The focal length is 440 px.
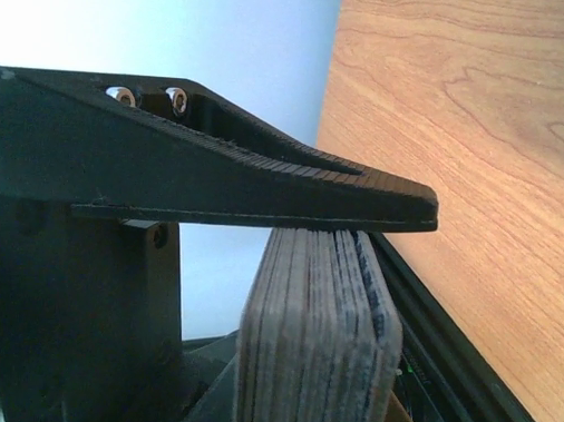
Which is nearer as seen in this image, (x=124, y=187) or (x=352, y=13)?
(x=124, y=187)

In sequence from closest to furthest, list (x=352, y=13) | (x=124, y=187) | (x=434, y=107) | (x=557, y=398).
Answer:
(x=124, y=187)
(x=557, y=398)
(x=434, y=107)
(x=352, y=13)

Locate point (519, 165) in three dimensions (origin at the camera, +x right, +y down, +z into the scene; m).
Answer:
(0.114, -0.022, 0.203)

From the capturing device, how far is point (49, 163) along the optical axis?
0.242ft

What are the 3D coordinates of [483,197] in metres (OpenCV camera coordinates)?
(0.107, -0.007, 0.227)

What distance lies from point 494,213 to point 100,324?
19.2 cm

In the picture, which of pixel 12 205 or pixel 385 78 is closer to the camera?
pixel 12 205

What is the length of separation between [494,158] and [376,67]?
0.504 ft

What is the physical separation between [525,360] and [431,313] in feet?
0.255

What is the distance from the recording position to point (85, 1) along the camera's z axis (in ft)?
1.319

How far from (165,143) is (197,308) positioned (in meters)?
0.573

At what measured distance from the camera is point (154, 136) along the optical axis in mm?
75

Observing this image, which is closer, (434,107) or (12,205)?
(12,205)

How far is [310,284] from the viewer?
0.060 m

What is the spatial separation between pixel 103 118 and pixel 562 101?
18.6cm

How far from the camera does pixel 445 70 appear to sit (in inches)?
10.17

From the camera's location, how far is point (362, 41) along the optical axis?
36.3 cm

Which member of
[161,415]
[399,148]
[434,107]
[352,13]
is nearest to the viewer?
[161,415]

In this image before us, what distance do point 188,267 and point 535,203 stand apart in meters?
0.463

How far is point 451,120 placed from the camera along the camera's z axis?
0.829 ft

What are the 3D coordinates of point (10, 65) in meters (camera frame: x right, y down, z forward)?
(-0.251, -0.135, 0.413)

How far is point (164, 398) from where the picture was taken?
0.124 metres

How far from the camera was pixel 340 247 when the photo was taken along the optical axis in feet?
0.239
